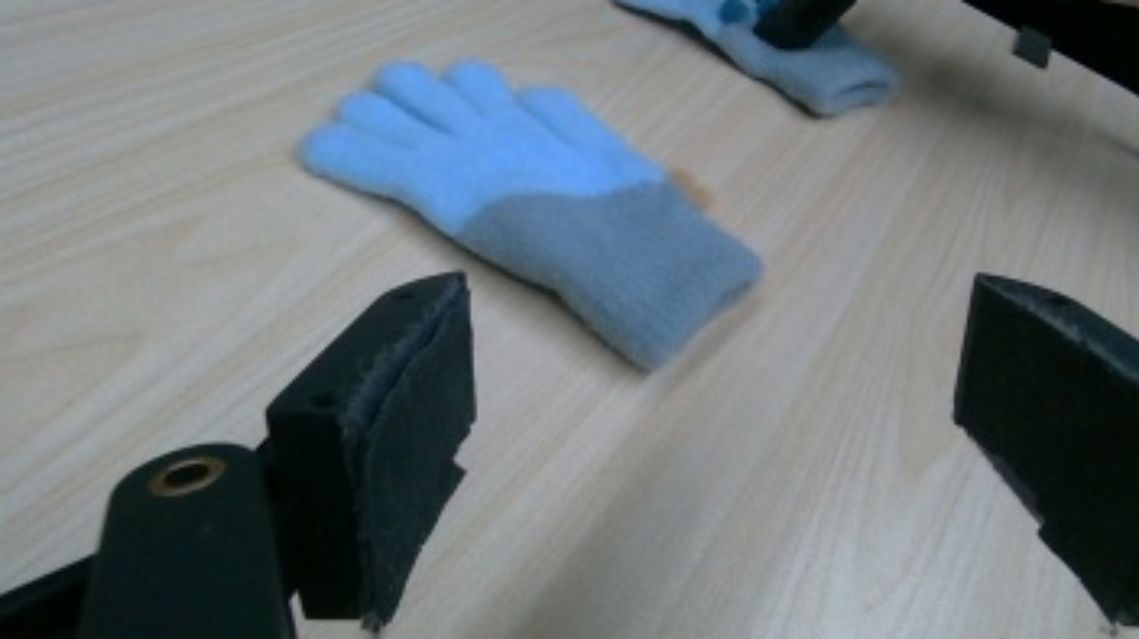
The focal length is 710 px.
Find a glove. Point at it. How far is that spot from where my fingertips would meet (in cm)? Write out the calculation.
Where the fingertips would meet: pixel (715, 319), depth ≈ 11.4 cm
Glove: pixel (501, 160), depth ≈ 21.2 cm
Forward = object depth − fingertip depth = 21.2 − 11.4 = 9.8 cm
Right of the fingertips ≈ -5.6 cm
Down from the fingertips ≈ -4.1 cm
Distance = √(forward² + right² + down²) = √(9.8² + (-5.6)² + (-4.1)²) = 12.0 cm
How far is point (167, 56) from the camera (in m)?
0.216
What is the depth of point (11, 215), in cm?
16.7
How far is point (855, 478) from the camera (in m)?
0.184
